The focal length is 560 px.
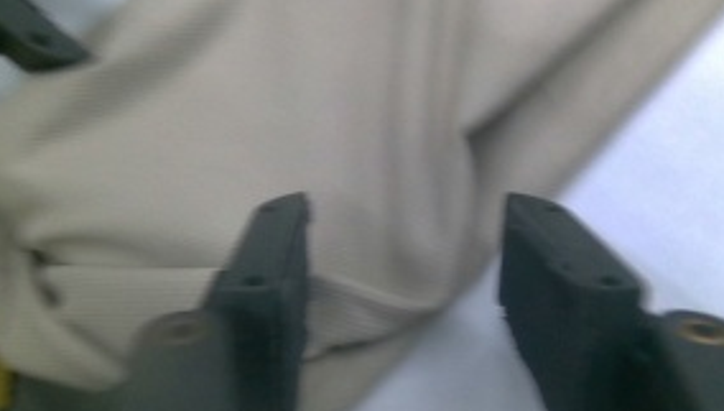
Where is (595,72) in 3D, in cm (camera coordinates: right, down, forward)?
(5.8, -3.3, 13.9)

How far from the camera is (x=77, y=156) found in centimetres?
13.6

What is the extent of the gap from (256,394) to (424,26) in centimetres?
10.6

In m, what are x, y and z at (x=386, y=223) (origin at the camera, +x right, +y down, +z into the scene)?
(0.005, 0.004, 0.117)

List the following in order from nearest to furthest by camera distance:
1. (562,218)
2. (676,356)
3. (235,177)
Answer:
(676,356), (562,218), (235,177)

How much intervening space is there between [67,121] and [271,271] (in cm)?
9.4

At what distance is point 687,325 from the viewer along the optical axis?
0.214 feet

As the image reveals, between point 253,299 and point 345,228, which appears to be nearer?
point 253,299

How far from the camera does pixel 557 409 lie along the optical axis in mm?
77

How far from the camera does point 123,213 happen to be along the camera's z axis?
0.127m

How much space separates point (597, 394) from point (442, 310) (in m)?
0.039

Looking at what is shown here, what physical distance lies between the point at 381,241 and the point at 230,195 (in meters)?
0.039

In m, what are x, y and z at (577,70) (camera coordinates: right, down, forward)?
(0.055, -0.035, 0.142)

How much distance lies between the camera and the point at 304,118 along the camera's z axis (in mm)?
138

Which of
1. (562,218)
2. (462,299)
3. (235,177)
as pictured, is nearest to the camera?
(562,218)

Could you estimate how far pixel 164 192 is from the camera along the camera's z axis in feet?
0.427

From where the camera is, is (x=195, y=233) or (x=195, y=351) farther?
(x=195, y=233)

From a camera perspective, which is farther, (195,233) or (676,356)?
(195,233)

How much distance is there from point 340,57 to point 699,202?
9.2 cm

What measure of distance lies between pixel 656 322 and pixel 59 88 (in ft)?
0.462

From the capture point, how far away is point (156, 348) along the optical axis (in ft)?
0.214

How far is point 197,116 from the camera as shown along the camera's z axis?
0.466 feet

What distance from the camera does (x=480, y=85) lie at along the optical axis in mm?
134
